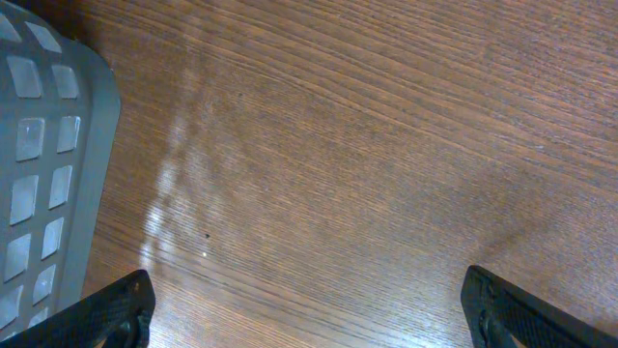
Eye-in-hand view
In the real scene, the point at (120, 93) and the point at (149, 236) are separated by 11.0 centimetres, point to point.
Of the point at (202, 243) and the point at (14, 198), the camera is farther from the point at (202, 243).
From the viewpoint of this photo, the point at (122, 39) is 21.7 centimetres away.
